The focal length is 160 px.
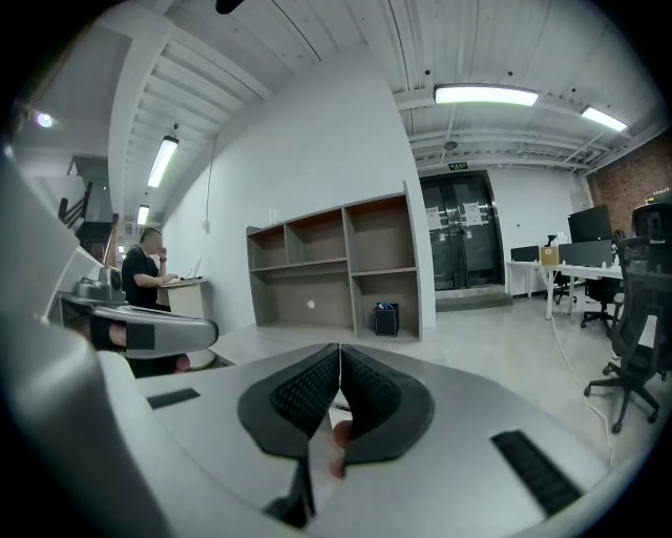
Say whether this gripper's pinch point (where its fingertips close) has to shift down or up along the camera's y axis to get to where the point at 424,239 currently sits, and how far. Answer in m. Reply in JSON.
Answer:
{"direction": "up", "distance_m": 0.171}

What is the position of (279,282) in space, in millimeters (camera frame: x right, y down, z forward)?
(-359, 89, 912)

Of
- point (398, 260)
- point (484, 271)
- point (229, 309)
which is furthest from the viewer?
point (484, 271)

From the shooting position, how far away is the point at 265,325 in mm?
852

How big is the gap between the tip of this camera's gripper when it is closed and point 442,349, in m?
0.52

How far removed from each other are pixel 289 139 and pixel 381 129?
0.62 m

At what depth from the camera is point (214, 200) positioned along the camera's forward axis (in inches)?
50.31

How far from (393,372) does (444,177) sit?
3.84 metres

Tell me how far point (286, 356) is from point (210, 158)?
244.2cm

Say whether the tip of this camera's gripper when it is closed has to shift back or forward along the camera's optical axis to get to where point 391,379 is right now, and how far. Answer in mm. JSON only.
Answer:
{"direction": "back", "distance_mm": 43}

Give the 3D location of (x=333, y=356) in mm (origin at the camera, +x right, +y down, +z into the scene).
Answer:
(-4, 58, 95)

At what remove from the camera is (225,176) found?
3.926 ft

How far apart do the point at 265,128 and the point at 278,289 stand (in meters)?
1.29

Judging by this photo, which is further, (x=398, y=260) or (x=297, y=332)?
(x=297, y=332)

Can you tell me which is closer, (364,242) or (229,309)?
(364,242)

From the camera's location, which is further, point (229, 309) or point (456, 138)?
point (456, 138)

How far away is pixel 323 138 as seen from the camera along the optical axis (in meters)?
0.77

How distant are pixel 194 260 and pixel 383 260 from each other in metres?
2.13

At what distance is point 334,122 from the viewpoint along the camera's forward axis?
73.9 cm

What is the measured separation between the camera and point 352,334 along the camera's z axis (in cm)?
65.7

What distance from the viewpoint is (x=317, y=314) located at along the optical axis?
2.726ft

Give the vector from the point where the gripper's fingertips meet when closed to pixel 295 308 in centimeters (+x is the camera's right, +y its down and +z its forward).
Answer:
(-24.9, 18.5, 77.6)

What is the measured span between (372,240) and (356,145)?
0.51m

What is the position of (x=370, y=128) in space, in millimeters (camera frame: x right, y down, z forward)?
(159, -726, 664)

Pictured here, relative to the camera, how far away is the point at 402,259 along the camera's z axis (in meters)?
0.64

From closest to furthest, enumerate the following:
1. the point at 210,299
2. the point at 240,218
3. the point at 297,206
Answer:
1. the point at 297,206
2. the point at 240,218
3. the point at 210,299

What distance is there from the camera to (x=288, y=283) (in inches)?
35.03
